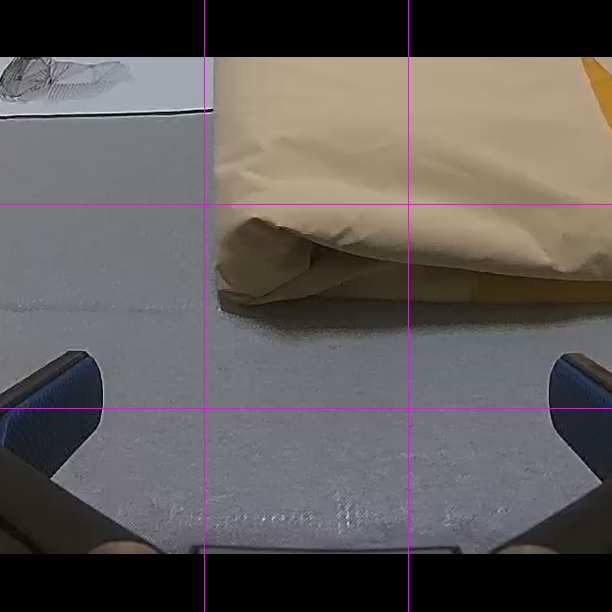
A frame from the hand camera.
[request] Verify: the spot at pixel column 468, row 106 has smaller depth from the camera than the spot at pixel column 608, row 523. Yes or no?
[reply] No.
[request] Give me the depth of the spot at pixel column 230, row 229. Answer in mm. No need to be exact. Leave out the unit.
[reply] 344
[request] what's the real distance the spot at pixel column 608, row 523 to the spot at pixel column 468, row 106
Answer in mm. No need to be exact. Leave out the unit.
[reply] 364
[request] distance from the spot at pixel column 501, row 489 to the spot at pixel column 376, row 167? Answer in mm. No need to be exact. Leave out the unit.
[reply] 176
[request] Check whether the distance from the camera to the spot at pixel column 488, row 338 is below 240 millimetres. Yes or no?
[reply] No.
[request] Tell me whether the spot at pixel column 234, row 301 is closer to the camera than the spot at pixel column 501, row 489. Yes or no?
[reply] No.
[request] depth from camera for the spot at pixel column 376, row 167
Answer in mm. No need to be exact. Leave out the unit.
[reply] 354
